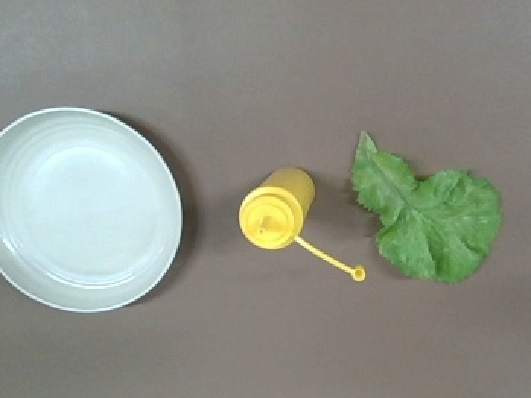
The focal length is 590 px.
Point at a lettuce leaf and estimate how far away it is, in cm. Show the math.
Location: (426, 213)
Edges: (354, 193), (491, 244)
Size in pixels = sqrt((491 - 354)^2 + (244 - 193)^2) = 146 px
Real size ≈ 14.2 cm
Distance = focal length * real size / size in pixels = 590 * 14.2 / 146 = 57.4 cm
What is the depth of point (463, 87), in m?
0.551
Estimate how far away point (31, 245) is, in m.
0.576
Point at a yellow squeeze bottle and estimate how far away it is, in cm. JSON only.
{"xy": [279, 210], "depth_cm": 42.1}
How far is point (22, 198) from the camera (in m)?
0.566
